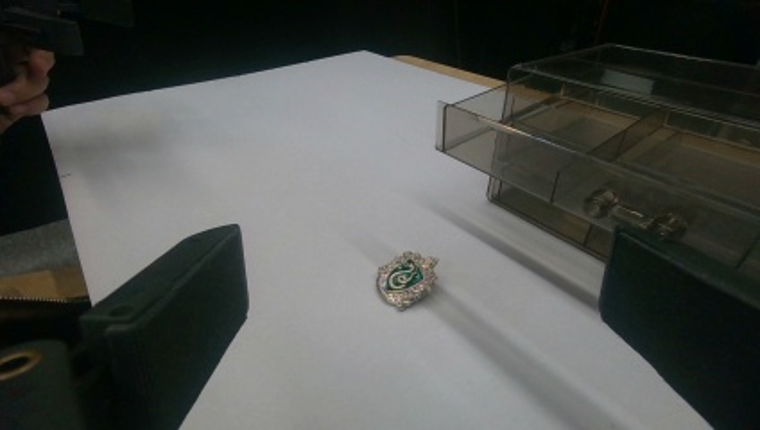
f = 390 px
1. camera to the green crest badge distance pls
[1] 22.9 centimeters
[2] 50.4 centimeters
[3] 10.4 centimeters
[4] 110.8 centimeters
1
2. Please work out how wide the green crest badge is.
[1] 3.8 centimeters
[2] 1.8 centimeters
1
